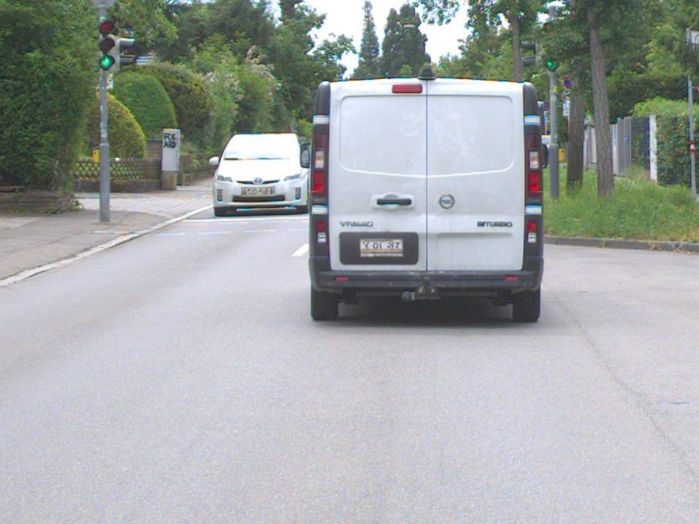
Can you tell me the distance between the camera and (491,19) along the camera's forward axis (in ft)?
207

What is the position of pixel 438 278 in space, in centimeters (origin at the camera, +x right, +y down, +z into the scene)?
(67, 12, 2028)

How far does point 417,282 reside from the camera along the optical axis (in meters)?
20.2

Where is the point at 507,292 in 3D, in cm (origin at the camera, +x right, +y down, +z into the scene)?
(119, 22, 2019)

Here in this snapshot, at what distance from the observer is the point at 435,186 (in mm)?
20243

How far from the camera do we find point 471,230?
2024cm

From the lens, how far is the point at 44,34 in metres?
47.2

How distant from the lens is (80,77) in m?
46.9

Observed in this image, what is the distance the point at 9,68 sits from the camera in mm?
47165

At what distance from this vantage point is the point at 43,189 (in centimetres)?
4702

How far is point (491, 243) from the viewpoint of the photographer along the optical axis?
2025cm
